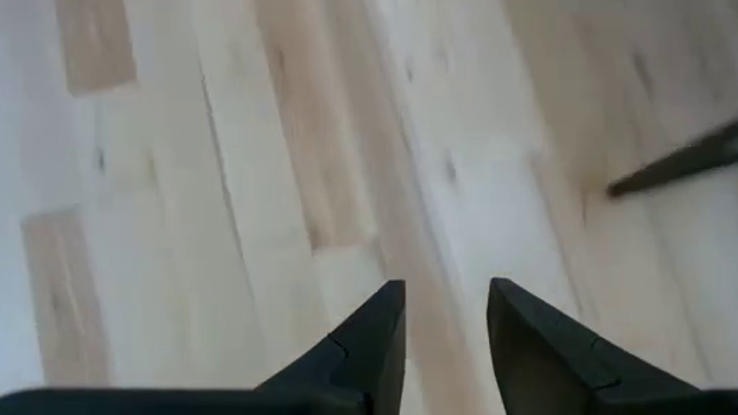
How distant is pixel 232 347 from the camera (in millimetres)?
286

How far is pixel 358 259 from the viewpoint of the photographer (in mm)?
293

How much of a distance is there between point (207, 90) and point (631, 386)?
0.319m

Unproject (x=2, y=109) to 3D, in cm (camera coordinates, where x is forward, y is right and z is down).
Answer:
(32.6, -24.5, -6.5)

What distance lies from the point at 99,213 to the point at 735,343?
1.369ft

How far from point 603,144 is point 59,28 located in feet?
1.261

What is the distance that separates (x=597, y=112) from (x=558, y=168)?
0.050m

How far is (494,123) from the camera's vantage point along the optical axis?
30.7 centimetres

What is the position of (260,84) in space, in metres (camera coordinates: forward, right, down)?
(0.321, -0.073, -0.084)

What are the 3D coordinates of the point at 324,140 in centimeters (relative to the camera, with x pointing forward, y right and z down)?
(31.1, -2.9, -4.5)

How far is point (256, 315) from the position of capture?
289mm

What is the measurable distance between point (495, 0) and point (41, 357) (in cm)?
38.0

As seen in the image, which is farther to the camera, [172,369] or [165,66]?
[165,66]

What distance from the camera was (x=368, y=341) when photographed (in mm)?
73

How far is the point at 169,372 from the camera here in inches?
11.21

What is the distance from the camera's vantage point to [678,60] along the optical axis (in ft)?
1.019

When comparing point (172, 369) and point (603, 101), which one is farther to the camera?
point (603, 101)

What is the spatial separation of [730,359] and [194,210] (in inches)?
14.00

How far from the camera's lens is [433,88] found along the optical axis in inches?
12.39

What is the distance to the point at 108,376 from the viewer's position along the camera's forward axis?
28.6 centimetres

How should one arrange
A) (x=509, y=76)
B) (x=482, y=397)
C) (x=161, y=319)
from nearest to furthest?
(x=482, y=397) < (x=161, y=319) < (x=509, y=76)

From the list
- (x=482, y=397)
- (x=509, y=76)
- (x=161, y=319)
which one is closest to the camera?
(x=482, y=397)

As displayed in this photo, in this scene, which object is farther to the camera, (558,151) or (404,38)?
(404,38)
